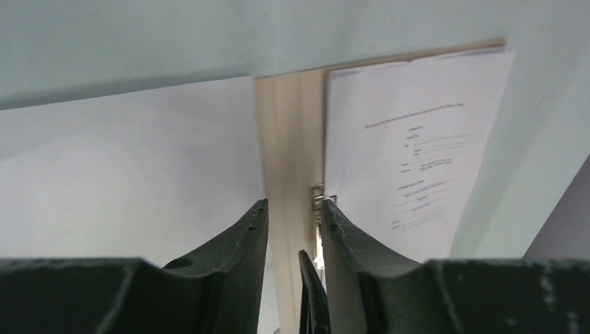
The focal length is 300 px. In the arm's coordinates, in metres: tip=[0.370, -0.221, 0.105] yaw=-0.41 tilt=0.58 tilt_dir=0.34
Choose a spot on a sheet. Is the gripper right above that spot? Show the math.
Sheet: pixel (412, 110)
Going straight down, the gripper lands at: (241, 141)
Offset right in the picture ≈ 0.167 m
Offset up in the picture ≈ 0.000 m
Picture right, in the arm's axes = (cos(yaw), sin(yaw)) = (cos(-0.41), sin(-0.41)) = (0.917, -0.399)
Picture up, in the arm's axes = (-sin(yaw), cos(yaw)) = (0.399, 0.917)
Move = offset right × picture right + offset up × picture up = 0.167 × (0.917, -0.399) + 0.000 × (0.399, 0.917) = (0.153, -0.067) m
Goal = tip + move = (0.370, -0.221) + (0.153, -0.067) = (0.523, -0.288) m
Length of the move = √(0.153² + (-0.067)²) = 0.167 m
Lined up (within 0.02 m)? 0.167 ≥ 0.02, so no
